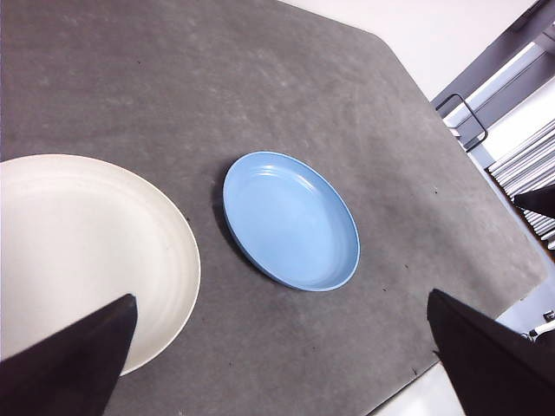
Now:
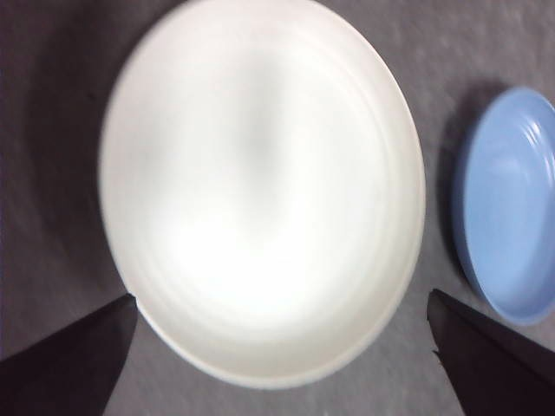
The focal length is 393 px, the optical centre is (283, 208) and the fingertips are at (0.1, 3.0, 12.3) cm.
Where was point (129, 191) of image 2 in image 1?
out of view
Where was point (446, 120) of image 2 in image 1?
[210, 189]
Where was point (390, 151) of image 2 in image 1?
[162, 217]
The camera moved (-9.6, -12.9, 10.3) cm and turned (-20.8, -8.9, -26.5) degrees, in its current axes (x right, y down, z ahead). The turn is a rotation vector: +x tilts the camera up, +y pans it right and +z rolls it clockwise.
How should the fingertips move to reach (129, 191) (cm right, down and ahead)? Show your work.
Match in image 1: out of view, so can't triangulate
Depth by eye ≈ 18.9 cm
Right of the camera = (x - centre x) * depth / focal length = (129 - 283) * 18.9 / 393 = -7.4 cm
Down from the camera = (y - centre y) * depth / focal length = (191 - 208) * 18.9 / 393 = -0.8 cm
From the fingertips = (right, down, depth) - fingertips = (-7.4, -0.8, 18.9) - (0.1, 3.0, 12.3) = (-7.5, -3.8, 6.6) cm
Would closing now pinch that exact spot? no
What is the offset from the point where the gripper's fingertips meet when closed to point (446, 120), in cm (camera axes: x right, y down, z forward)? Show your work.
Match in image 1: (210, 189)
Lens distortion: small
Without the rotation = (210, 189) rotated by (20.8, 8.9, 26.5) degrees = (318, 23)
Disparity in x = 318 - 446 = -128 px
Pixels from centre = 318 - 283 = 35 px
Depth = (focal length * move right - pixels from centre * move ahead) / disparity = (393 * (-9.6) - 35 * 10.3) / (-128) = (-3772.8 - 360.5) / (-128) = -4133.3 / (-128) = 32.3 cm
Right of the camera ≈ 13.2 cm
Down from the camera ≈ -7.2 cm
From the fingertips = (right, down, depth) - fingertips = (13.2, -7.2, 32.3) - (0.1, 3.0, 12.3) = (13.1, -10.2, 20.0) cm
Would closing now pinch that exact spot? no
